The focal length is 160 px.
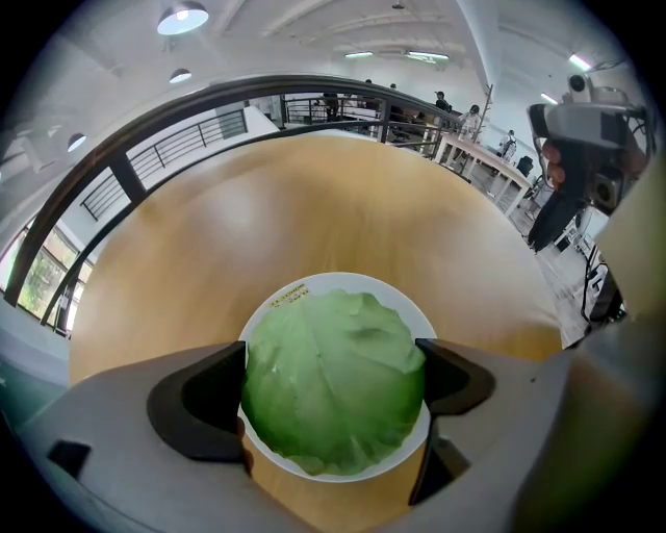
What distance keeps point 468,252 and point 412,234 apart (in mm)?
85

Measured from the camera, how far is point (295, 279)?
0.14 m

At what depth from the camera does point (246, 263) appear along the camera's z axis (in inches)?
6.00

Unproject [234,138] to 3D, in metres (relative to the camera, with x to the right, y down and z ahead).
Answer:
(-3.024, -3.898, 3.611)

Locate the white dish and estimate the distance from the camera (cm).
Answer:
(312, 287), 13.4 cm

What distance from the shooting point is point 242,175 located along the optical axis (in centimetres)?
27.7

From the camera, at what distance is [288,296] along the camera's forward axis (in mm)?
130

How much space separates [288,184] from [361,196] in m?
0.12

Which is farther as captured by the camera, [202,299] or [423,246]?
[423,246]

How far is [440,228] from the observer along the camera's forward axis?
7.67 inches

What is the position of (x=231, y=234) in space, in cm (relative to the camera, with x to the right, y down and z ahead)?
(-12.7, -3.8, 17.7)

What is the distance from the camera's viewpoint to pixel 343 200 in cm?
22.0

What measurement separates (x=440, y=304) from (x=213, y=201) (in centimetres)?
35.6

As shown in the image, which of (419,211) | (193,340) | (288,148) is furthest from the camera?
(288,148)

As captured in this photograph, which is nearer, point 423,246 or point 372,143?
point 423,246

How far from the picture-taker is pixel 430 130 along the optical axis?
146.8 centimetres

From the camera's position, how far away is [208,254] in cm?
15.8

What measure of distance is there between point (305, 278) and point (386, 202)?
17.1cm

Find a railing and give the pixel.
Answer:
(207, 104)
